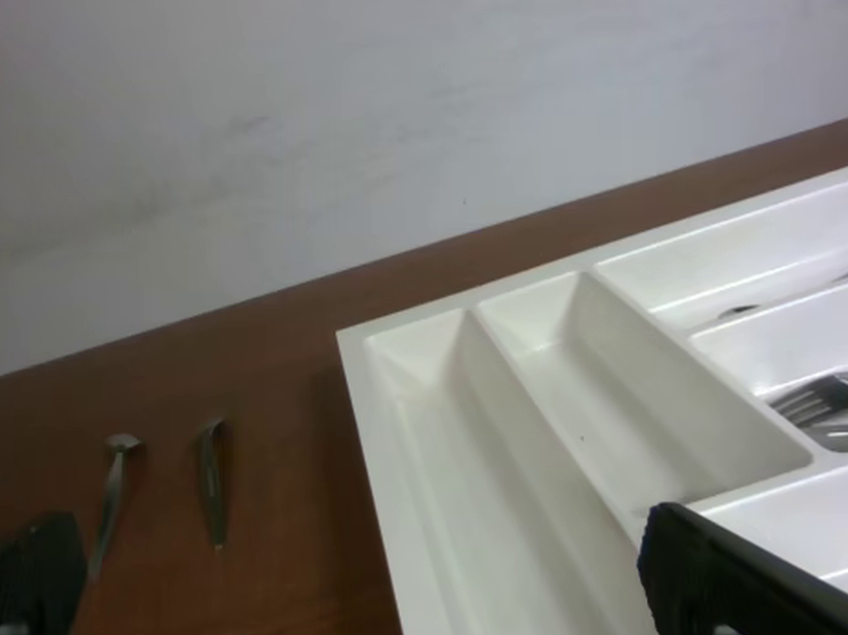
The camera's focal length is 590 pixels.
Query: What is the remaining forward travel for the fingers to reach the fork at [845, 391]?
Result: 7.2 inches.
Query: Which way should I jog the tool to line it up with the fork at [845, 391], left or right?
Result: Right.
